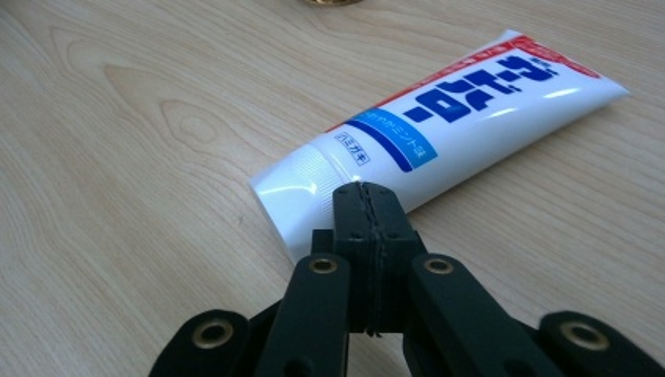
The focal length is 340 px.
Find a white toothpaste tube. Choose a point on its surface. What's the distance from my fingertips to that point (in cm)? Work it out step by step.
Where the fingertips would meet: at (358, 208), depth ≈ 11.2 cm
White toothpaste tube: at (516, 90), depth ≈ 13.4 cm
Ahead = object depth - fingertip depth = 13.4 - 11.2 = 2.2 cm
Right of the fingertips ≈ 6.5 cm
Down from the fingertips ≈ -4.5 cm
Straight-line distance = sqrt(ahead^2 + right^2 + down^2) = sqrt(2.2^2 + 6.5^2 + (-4.5)^2) = 8.2 cm
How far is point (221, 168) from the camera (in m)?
0.160
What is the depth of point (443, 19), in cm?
19.1
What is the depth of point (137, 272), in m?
0.139
